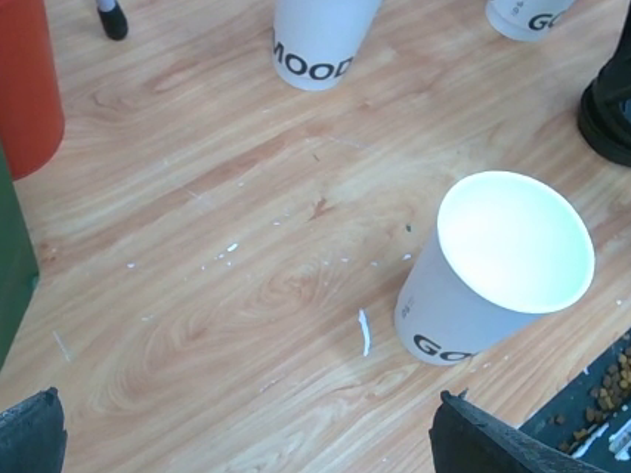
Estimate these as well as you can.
Distance the end effector must still advance to draw even with the white cup located at (500, 266)? Report lengths in cm.
Answer: 16.2 centimeters
How far must the arm move sideways so the gripper is aligned with the white cup located at (500, 266)? Report lengths in cm.
Answer: right: 13.3 centimeters
